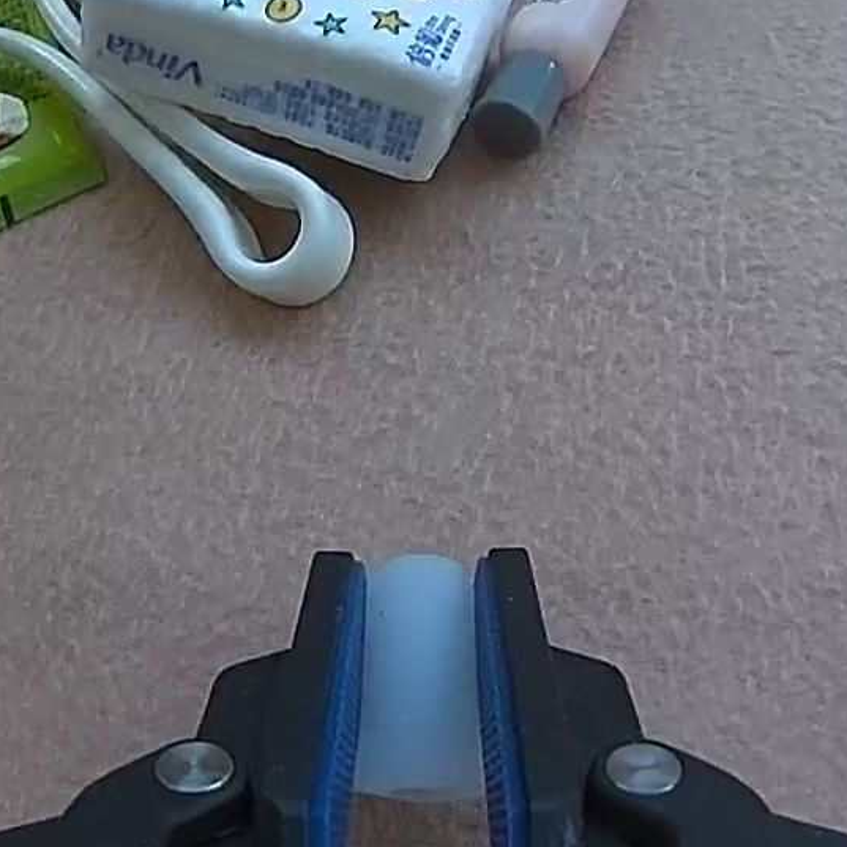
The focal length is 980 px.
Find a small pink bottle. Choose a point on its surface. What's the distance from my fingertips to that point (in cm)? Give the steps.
Where the fingertips would meet: pixel (415, 590), depth ≈ 12.9 cm
Small pink bottle: pixel (555, 35), depth ≈ 18.7 cm
Ahead = object depth - fingertip depth = 18.7 - 12.9 = 5.8 cm
Right of the fingertips ≈ 2.8 cm
Down from the fingertips ≈ -9.4 cm
Total distance = √(ahead² + right² + down²) = √(5.8² + 2.8² + (-9.4)²) = 11.4 cm
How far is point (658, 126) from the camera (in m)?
0.191
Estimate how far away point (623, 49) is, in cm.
20.8
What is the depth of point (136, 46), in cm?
17.0
